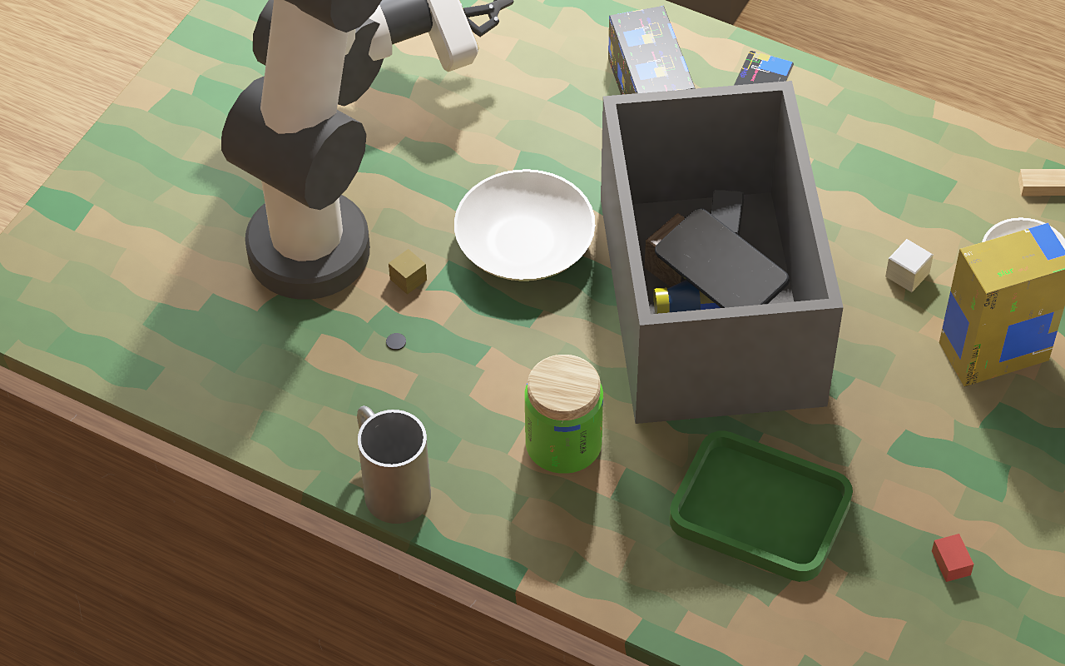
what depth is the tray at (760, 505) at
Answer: Depth: 2.35 m.
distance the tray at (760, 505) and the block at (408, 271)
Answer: My estimate is 0.46 m.
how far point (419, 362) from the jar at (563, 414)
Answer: Straight line: 0.23 m.
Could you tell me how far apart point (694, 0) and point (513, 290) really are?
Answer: They're about 1.43 m apart.
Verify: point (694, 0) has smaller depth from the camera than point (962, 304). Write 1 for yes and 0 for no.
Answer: 0
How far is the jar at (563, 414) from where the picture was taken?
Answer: The jar at (563, 414) sits about 2.29 m away.
